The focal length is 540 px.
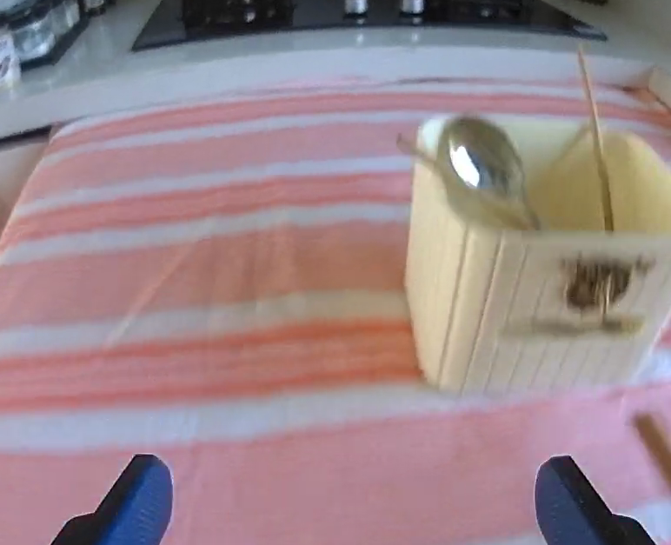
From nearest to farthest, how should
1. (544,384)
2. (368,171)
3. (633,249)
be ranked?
(633,249) → (544,384) → (368,171)

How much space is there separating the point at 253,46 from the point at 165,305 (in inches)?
16.84

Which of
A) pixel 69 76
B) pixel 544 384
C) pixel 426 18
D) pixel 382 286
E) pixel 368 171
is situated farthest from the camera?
pixel 426 18

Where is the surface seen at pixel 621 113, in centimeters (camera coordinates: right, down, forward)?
(39.3, -23.0, 65.1)

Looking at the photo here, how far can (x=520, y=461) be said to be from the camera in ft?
0.918

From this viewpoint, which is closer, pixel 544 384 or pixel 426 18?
pixel 544 384

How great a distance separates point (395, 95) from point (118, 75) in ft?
1.150

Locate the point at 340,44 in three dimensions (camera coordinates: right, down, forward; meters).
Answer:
(0.005, -0.296, 0.653)

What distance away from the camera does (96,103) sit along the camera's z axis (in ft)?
2.036

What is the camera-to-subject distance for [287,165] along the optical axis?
1.697 ft

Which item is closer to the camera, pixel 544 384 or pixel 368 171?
pixel 544 384

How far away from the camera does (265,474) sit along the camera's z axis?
27.7cm

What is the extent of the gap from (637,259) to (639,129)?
481 millimetres

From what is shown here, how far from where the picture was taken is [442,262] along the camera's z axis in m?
0.270

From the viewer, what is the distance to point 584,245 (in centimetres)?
23.8

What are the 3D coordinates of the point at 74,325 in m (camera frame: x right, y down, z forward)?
(-0.191, 0.036, 0.359)

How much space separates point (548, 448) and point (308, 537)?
14.8 centimetres

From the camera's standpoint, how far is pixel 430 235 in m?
0.291

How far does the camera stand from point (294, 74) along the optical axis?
2.131 feet

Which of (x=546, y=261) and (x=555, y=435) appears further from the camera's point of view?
(x=555, y=435)

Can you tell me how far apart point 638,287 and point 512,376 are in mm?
93

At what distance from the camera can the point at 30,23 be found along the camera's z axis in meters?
0.641

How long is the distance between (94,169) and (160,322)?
0.861ft
